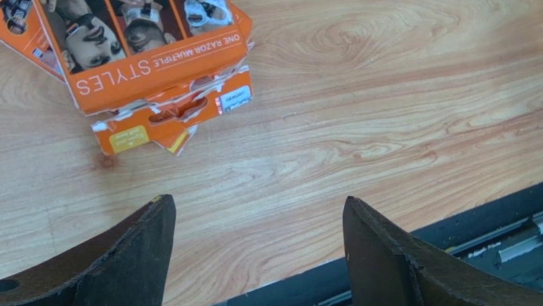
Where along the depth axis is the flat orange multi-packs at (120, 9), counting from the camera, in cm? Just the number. 22.0
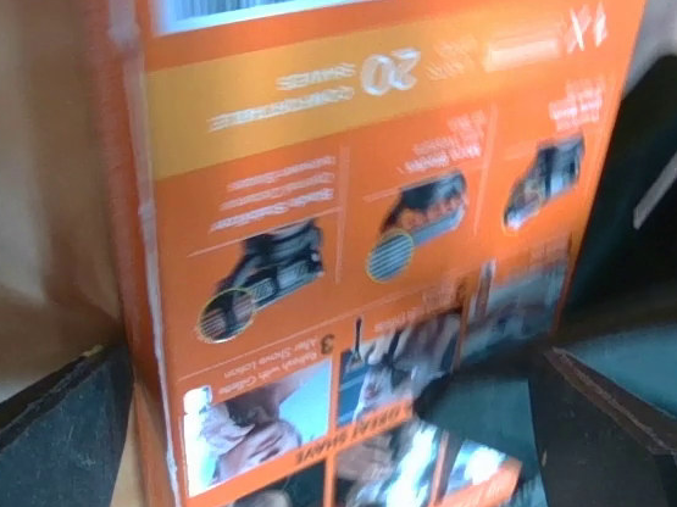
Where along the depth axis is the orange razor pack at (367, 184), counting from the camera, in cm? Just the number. 12.7
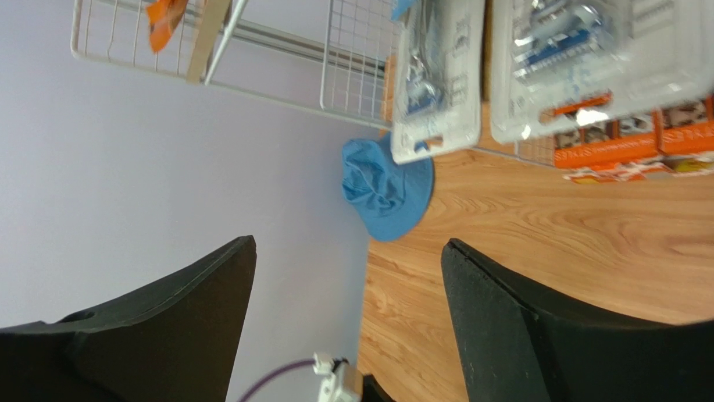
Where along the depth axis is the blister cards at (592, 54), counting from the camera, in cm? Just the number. 17.4
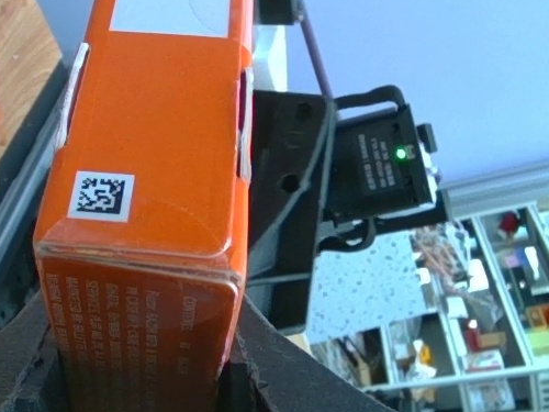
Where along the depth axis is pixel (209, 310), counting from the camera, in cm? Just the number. 8.7
